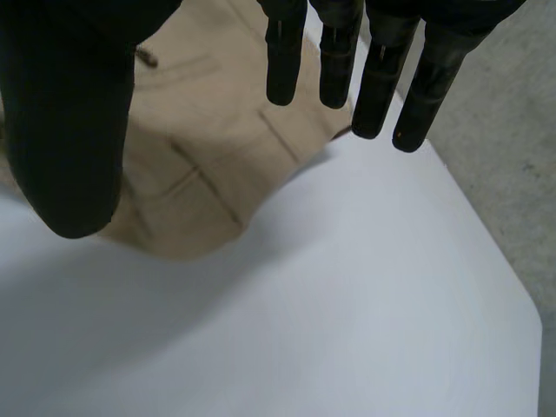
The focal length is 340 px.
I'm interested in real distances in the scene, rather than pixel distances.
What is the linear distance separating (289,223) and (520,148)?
1.648 ft

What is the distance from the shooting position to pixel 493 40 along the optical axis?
1.801ft

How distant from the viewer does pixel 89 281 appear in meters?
0.161

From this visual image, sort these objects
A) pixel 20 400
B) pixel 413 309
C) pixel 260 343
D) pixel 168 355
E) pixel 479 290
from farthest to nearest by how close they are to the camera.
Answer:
1. pixel 479 290
2. pixel 413 309
3. pixel 260 343
4. pixel 168 355
5. pixel 20 400

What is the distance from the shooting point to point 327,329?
243 mm

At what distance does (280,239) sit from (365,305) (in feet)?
0.312

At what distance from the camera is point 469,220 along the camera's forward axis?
56.3 cm

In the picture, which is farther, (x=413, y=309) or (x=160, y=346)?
(x=413, y=309)

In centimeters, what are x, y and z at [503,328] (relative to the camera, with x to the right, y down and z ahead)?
(30.6, 16.5, 45.3)

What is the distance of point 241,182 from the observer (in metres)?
0.254

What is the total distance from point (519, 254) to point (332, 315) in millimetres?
518

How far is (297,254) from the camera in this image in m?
0.258

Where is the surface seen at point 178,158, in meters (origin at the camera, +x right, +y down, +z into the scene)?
(-0.065, -0.032, 0.229)

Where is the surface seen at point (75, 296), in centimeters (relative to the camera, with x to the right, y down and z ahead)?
(-9.1, 4.1, 15.5)

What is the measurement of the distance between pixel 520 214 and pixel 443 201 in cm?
17.5

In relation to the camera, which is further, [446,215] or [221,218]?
[446,215]

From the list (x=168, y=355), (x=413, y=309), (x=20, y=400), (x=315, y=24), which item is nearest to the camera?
(x=20, y=400)

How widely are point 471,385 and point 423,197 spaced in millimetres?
235

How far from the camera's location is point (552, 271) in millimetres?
571

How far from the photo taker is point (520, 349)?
46.1 cm

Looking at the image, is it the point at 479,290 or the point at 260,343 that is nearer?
the point at 260,343

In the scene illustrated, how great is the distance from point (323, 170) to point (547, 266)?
1.632 feet

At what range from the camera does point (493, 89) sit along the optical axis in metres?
0.565
